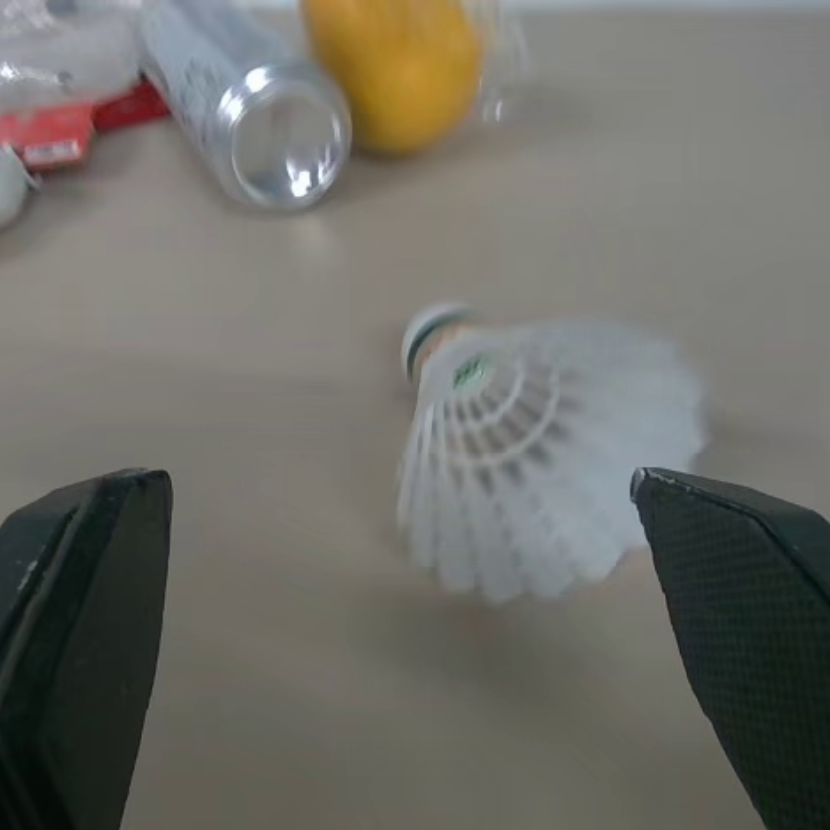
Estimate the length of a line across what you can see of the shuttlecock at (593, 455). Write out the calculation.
Actual size ~ 6.9 cm
Edges: (406, 451), (695, 458)
Size in pixels = sqrt((695 - 406)**2 + (458 - 451)**2) = 289 px
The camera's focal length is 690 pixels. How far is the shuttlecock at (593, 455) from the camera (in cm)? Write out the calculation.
Distance from the camera = focal length * actual size / size in pixels = 690 * 6.9 / 289 = 16.5 cm
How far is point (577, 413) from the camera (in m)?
0.162
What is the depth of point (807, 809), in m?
0.065
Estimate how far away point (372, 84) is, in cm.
28.7
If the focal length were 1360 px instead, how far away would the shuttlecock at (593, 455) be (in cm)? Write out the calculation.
Distance from the camera = focal length * actual size / size in pixels = 1360 * 6.9 / 289 = 32.5 cm
